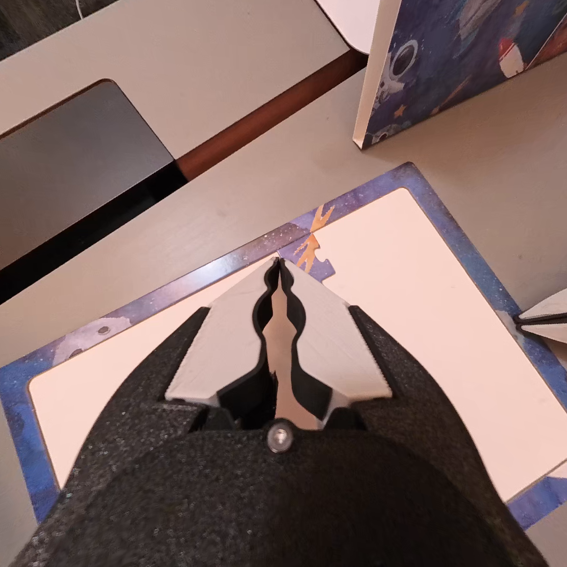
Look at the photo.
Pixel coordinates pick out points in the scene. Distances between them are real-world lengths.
[request] How far is the spot at pixel <376, 295> away from the spot at pixel <237, 28>?
[reply] About 24.2 cm
[request] Identify whichever of the spot at pixel <237, 28> and the spot at pixel <480, 262> lies farther from the camera.
[reply] The spot at pixel <237, 28>
[request] Which is nearer in depth, the spot at pixel <65, 76> or the spot at pixel <376, 295>?
[reply] The spot at pixel <376, 295>
[request] What's the depth of the spot at pixel <539, 481> in this frame?
[reply] About 13.2 cm
